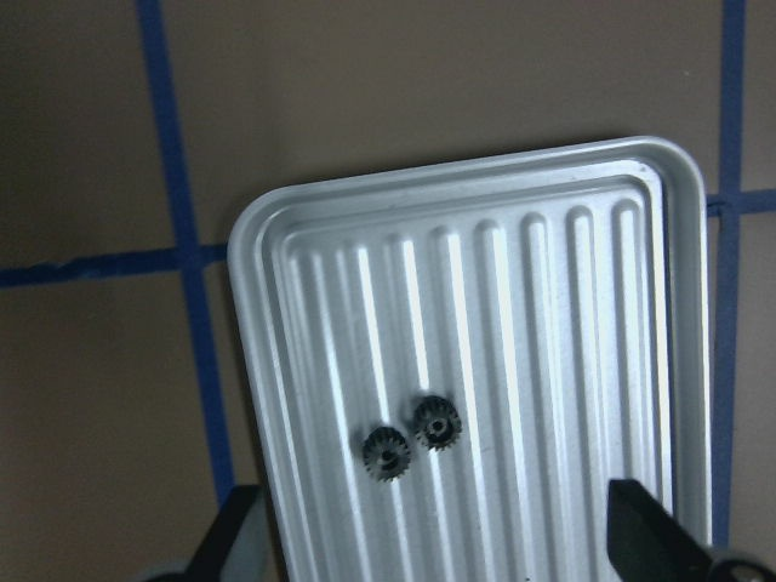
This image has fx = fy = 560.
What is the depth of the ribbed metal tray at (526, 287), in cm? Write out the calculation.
True span ≈ 20.8 cm
Edges: (256, 410), (707, 347)
Span in the image = √((707 - 256)² + (410 - 347)²) = 455 px
Distance from the camera = focal length · true span / span in the image = 560 · 20.8 / 455 = 25.6 cm
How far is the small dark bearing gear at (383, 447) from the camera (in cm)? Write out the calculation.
True span ≈ 2.3 cm
Edges: (377, 430), (394, 476)
Span in the image = √((394 - 377)² + (476 - 430)²) = 49 px
Distance from the camera = focal length · true span / span in the image = 560 · 2.3 / 49 = 26.3 cm
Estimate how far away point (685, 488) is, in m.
0.28
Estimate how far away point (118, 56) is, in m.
0.23
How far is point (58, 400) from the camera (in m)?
0.26
